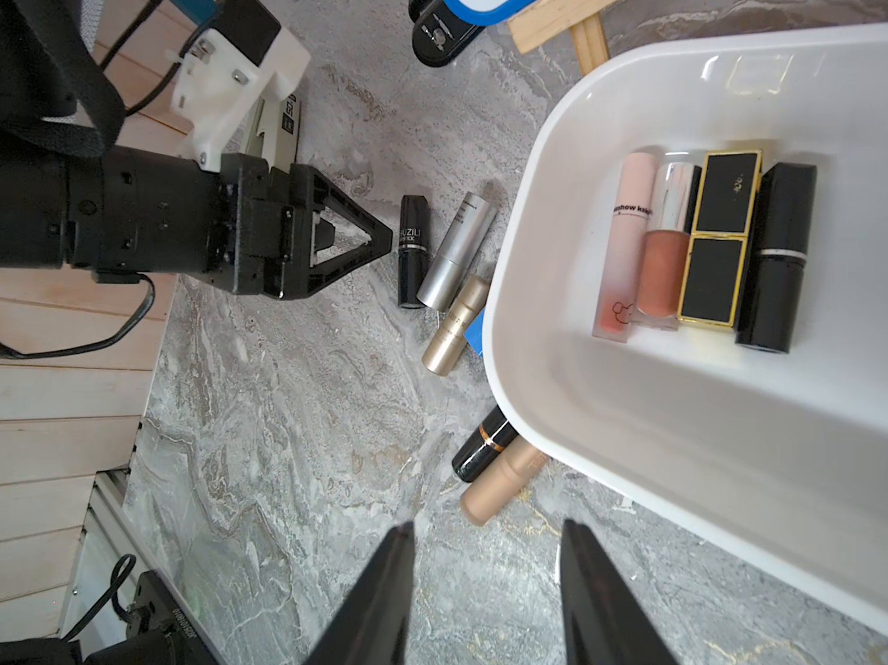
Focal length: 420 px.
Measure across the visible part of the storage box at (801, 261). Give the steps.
Real span: about 17.1 cm
Edges: (801, 31), (801, 591)
Span in the image = 591 - 31 = 560 px
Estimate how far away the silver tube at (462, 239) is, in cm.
26.0
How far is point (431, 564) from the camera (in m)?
0.27
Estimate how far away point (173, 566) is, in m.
0.45
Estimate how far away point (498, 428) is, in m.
0.24
